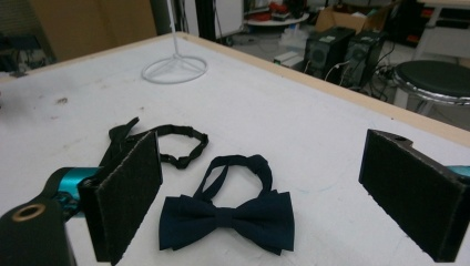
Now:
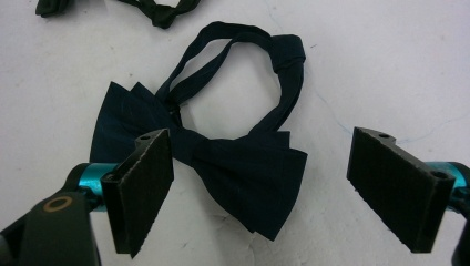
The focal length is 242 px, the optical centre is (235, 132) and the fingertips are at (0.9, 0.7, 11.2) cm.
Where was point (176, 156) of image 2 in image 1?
[221, 225]
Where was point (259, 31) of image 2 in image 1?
[240, 156]
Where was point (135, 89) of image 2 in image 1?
[183, 196]
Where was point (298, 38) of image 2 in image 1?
[260, 155]
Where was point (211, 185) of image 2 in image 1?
[246, 233]
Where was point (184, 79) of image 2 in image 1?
[208, 187]
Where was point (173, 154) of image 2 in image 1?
[218, 224]
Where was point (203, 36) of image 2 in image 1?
[212, 164]
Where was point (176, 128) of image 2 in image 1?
[214, 208]
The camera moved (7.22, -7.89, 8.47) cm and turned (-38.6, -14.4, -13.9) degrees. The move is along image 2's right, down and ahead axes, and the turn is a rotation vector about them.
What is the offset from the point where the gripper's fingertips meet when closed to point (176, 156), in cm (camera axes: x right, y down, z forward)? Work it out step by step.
In image 1: (221, 225)
Lens distortion: small
Corrected for the turn = (221, 225) rotated by (38.6, 14.4, 13.9) degrees = (282, 58)
Disparity in x = 282 − 176 = 106 px
Pixels from centre = 282 − 235 = 47 px
Depth = (focal length × move right − pixels from centre × move ahead) ÷ disparity = (242 × 7.22 − 47 × 8.47) ÷ 106 = (1747.24 − 398.09) ÷ 106 = 1349.15 ÷ 106 = 12.7 cm
Right of the camera = (x − centre x) × depth ÷ focal length = (176 − 235) × 12.7 ÷ 242 = -3.1 cm
Down from the camera = (y − centre y) × depth ÷ focal length = (156 − 132) × 12.7 ÷ 242 = 1.3 cm
From the fingertips = (right, down, depth) − fingertips = (-3.1, 1.3, 12.7) − (0.9, 0.7, 11.2) = (-4.0, 0.6, 1.5) cm
Is that point where the fingertips would close? maybe
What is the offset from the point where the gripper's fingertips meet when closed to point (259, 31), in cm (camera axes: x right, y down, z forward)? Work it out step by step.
In image 1: (240, 156)
Lens distortion: small
Corrected for the turn = (240, 156) rotated by (38.6, 14.4, 13.9) degrees = (328, -17)
Disparity in x = 328 − 259 = 69 px
Pixels from centre = 328 − 235 = 93 px
Depth = (focal length × move right − pixels from centre × move ahead) ÷ disparity = (242 × 7.22 − 93 × 8.47) ÷ 69 = (1747.24 − 787.71) ÷ 69 = 959.53 ÷ 69 = 13.9 cm
Right of the camera = (x − centre x) × depth ÷ focal length = (259 − 235) × 13.9 ÷ 242 = 1.4 cm
Down from the camera = (y − centre y) × depth ÷ focal length = (31 − 132) × 13.9 ÷ 242 = -5.8 cm
From the fingertips = (right, down, depth) − fingertips = (1.4, -5.8, 13.9) − (0.9, 0.7, 11.2) = (0.5, -6.5, 2.7) cm
Is that point where the fingertips would close? no
